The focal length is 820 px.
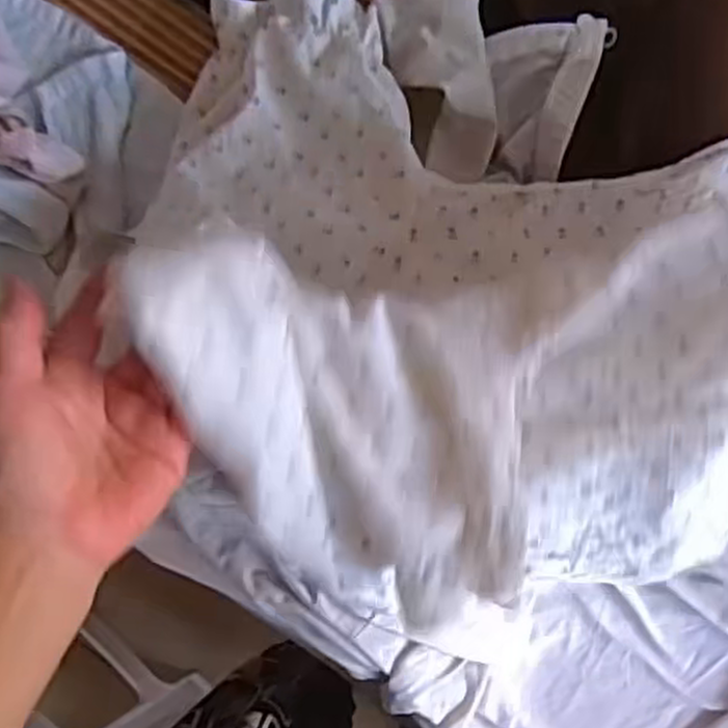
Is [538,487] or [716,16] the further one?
[716,16]

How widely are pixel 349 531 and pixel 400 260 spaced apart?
0.538 ft

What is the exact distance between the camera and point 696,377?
399 millimetres

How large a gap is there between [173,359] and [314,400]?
2.53 inches

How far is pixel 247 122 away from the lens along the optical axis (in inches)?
21.70

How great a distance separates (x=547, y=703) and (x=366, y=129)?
38.5cm

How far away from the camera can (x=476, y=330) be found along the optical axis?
0.397 m

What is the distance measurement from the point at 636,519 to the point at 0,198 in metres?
0.443

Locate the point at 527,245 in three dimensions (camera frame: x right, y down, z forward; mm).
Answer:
(99, -65, 499)

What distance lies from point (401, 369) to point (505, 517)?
87 mm

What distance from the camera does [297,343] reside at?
1.271ft

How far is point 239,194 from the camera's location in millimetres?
547

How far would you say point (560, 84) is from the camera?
21.02 inches

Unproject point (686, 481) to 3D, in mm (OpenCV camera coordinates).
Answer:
(170, 61, 407)

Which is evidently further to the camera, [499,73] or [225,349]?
[499,73]

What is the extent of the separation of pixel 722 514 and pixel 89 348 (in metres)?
0.336

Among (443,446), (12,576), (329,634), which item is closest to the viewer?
(12,576)

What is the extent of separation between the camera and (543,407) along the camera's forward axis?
0.413 m

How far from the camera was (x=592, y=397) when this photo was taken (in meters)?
0.408

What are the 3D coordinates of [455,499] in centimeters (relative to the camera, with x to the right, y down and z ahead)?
(4.6, 6.8, 39.8)

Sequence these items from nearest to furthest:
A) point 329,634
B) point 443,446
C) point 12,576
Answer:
point 12,576 → point 443,446 → point 329,634

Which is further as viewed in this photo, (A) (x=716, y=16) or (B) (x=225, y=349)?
(A) (x=716, y=16)

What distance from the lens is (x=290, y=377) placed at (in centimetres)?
37.7
